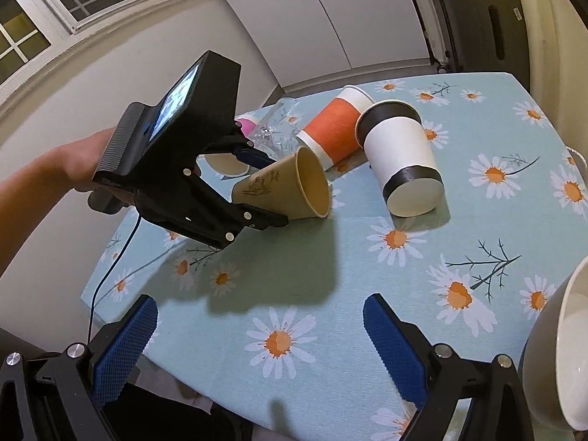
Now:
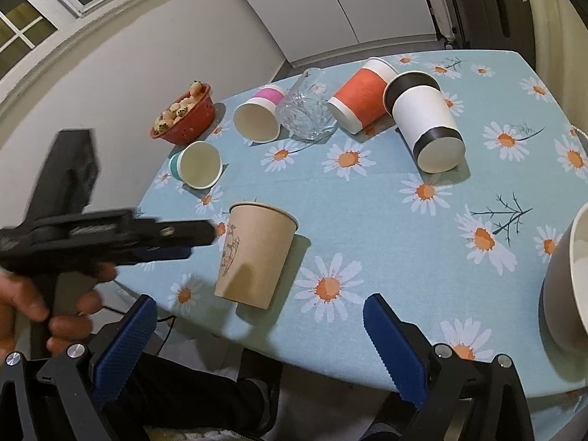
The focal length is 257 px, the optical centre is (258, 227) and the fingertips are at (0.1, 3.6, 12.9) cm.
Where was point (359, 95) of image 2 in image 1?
[330, 129]
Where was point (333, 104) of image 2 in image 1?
[301, 139]
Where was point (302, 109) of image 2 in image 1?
[270, 144]
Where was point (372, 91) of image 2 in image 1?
[345, 123]
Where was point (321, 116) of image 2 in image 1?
[290, 151]
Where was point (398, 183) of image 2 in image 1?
[367, 228]
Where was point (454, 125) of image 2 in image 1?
[432, 162]
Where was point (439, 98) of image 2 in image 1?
[417, 131]
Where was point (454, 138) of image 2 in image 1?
[430, 179]
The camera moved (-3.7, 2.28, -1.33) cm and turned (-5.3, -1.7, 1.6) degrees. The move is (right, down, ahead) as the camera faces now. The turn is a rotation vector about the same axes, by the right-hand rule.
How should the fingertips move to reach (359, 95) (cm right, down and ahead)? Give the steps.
Same point in image 1: (330, 129)
Lens distortion: too large to triangulate
Depth by eye ≈ 25.5 cm
Right of the camera ≈ 11.8 cm
Down from the camera ≈ -15.3 cm
From the fingertips = (right, down, depth) − fingertips = (11.8, -15.3, 25.5) − (0.1, 3.6, 12.9) = (11.7, -18.9, 12.6) cm
Between the fingers? no
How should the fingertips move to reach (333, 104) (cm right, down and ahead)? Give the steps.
Same point in image 1: (301, 139)
Lens distortion: too large to triangulate
Depth by eye ≈ 27.1 cm
Right of the camera ≈ 9.0 cm
Down from the camera ≈ -14.5 cm
From the fingertips = (right, down, depth) − fingertips = (9.0, -14.5, 27.1) − (0.1, 3.6, 12.9) = (8.9, -18.1, 14.2) cm
Between the fingers? no
